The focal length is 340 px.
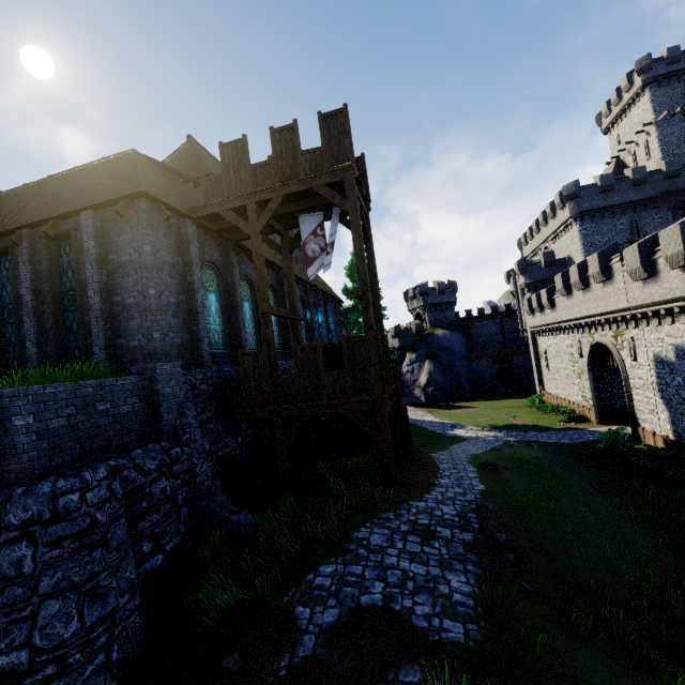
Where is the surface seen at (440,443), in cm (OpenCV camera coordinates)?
(741, 766, 2592)

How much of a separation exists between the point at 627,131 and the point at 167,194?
60990 mm

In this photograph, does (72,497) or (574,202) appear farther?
(574,202)

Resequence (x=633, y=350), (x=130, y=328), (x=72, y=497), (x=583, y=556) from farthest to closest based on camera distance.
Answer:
1. (x=633, y=350)
2. (x=130, y=328)
3. (x=583, y=556)
4. (x=72, y=497)

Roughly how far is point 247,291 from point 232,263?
89.2 inches

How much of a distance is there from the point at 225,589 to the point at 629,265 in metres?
23.1

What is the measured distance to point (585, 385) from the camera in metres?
28.0

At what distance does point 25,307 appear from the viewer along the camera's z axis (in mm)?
12422

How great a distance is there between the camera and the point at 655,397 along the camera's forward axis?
1945 cm

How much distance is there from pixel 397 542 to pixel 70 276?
1406 centimetres

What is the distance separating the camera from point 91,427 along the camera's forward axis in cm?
809

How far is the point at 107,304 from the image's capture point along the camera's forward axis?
39.2 ft

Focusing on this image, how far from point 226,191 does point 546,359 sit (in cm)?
3566

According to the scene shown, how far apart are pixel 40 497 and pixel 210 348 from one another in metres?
8.49

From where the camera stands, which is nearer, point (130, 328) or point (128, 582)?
point (128, 582)

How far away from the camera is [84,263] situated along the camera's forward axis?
12.1 metres

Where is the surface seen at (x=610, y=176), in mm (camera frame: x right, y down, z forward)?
(28866, -17919, 36875)

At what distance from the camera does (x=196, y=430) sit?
1088 centimetres

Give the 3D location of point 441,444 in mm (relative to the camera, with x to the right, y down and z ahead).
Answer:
(7349, 7587, 25422)

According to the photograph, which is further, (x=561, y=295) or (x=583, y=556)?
(x=561, y=295)

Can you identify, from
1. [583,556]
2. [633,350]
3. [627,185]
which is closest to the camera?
[583,556]

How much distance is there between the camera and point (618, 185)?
37125 mm

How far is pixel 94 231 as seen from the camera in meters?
11.9
